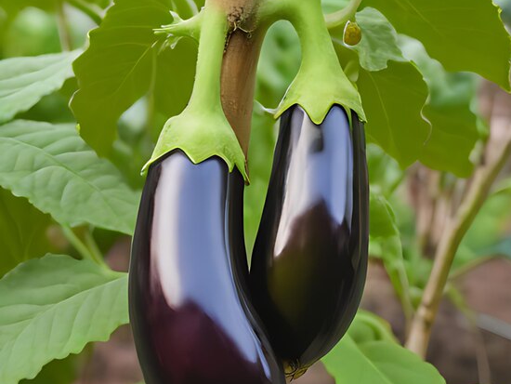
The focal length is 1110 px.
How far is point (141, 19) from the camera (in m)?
0.658
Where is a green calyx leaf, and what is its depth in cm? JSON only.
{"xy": [204, 107], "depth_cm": 54.0}
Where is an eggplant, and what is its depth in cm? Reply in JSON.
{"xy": [204, 315], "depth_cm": 51.6}
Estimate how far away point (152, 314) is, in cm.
52.1
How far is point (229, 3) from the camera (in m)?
0.563
